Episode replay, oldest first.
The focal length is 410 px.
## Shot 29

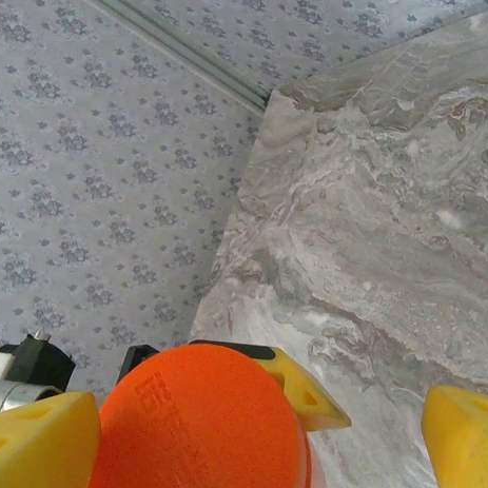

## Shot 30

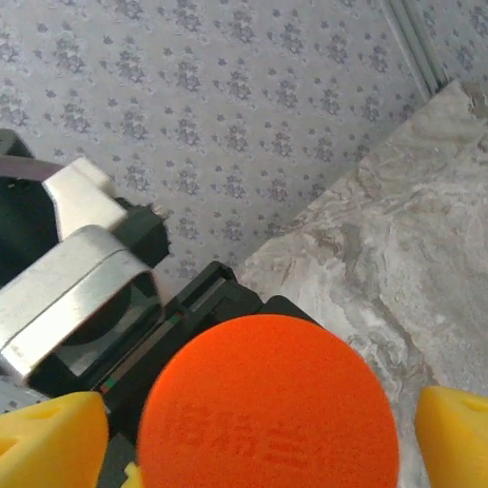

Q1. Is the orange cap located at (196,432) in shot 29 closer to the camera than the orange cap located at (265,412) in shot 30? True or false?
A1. False

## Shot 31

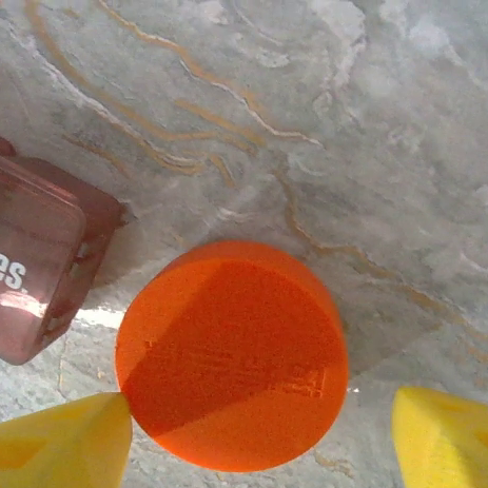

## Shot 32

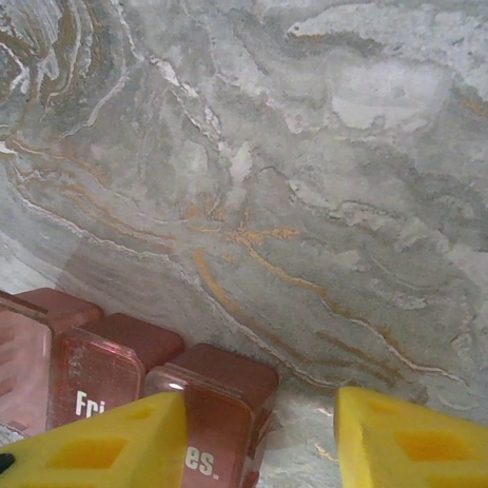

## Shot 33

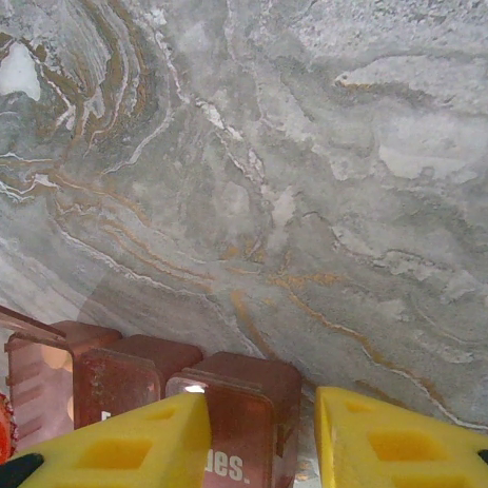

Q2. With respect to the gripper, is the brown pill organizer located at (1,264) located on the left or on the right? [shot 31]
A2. Left

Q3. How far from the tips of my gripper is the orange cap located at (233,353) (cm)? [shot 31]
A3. Approx. 2 centimetres

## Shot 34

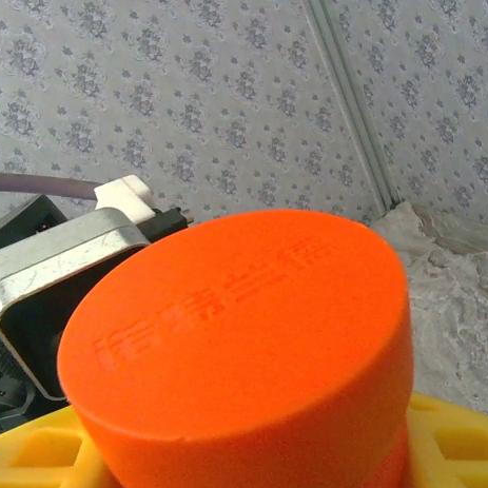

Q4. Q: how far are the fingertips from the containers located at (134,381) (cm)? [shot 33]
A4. Approx. 3 centimetres

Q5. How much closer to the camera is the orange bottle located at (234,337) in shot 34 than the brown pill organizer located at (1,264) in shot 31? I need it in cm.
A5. 3 centimetres

